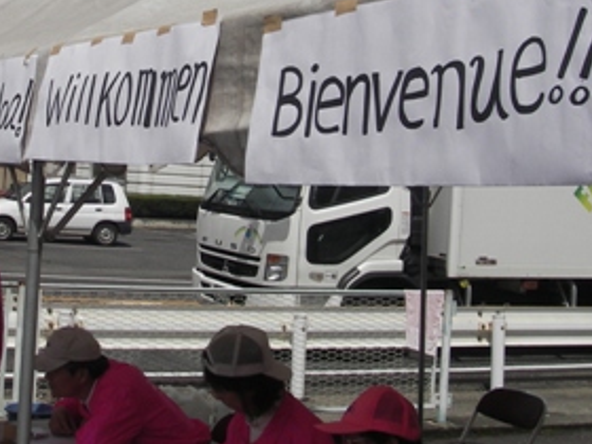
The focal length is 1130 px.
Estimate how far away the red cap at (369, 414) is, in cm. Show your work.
Edges: (316, 427), (420, 436)
Physical span ≈ 25.8 cm
Apparent span = sqrt((420 - 316)^2 + (436 - 427)^2) = 104 px
Distance = focal length * physical span / apparent span = 1130 * 25.8 / 104 = 280.3 cm
